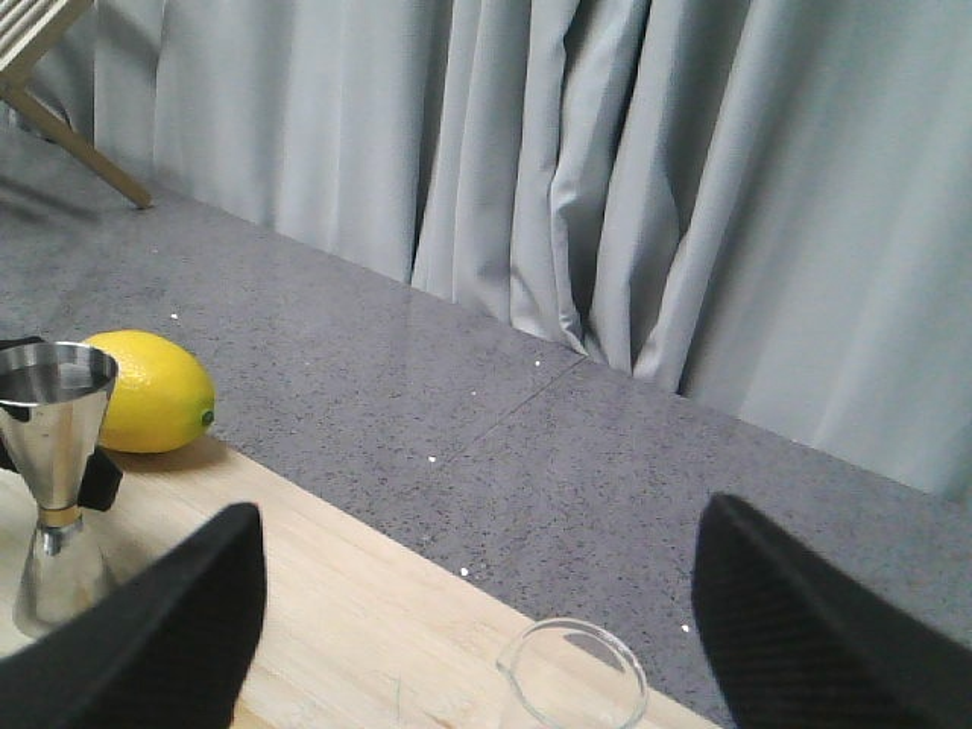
Compared to the wooden board near (375, 638), is the lemon more to the left or to the right in this photo? left
The jigger doesn't move. Which way, right or left, does the wooden board near (375, 638) need to travel in the image to reach it? left
Does pushing the gripper 120mm ahead make its fingertips undershoot the jigger? (yes/no) Yes
With respect to the picture, does the wooden board near (375, 638) head down or up to reach the jigger? up
To get to the lemon, does the wooden board near (375, 638) need to travel up or down in the frame? up
